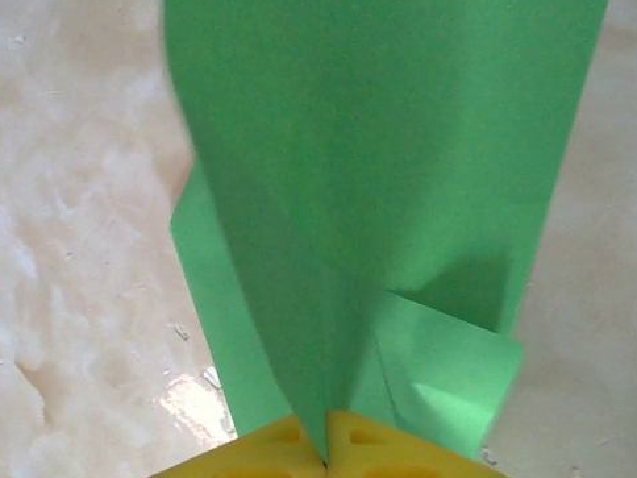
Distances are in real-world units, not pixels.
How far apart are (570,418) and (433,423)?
0.093ft

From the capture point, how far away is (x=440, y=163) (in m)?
0.123

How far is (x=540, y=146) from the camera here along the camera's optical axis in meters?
0.118

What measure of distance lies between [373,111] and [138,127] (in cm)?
7.9

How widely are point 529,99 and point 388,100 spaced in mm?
34

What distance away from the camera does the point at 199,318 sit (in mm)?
144

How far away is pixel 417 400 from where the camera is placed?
0.356ft

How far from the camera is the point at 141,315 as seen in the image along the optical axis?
0.497 feet

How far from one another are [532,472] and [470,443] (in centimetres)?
1.4

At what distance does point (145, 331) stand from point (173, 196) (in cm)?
4.0

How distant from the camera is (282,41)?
5.91 inches

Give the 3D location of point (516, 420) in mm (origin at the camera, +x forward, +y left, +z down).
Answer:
(110, -42, 39)

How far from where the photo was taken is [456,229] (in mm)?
119

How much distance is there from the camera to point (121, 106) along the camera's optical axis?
0.172m

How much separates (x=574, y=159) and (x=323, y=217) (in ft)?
0.198

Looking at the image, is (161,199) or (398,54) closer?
(398,54)

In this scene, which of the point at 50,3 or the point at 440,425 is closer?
the point at 440,425

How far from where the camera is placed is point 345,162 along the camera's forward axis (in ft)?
0.439

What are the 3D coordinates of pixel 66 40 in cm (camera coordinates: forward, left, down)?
(18.9, 9.2, -7.3)

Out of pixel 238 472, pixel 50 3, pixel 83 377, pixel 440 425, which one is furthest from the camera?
pixel 50 3

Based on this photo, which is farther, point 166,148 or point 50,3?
point 50,3

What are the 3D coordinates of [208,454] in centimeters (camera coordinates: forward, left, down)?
(7.3, 1.6, 3.1)

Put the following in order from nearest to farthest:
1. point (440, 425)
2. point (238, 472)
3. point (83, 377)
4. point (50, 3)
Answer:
1. point (238, 472)
2. point (440, 425)
3. point (83, 377)
4. point (50, 3)
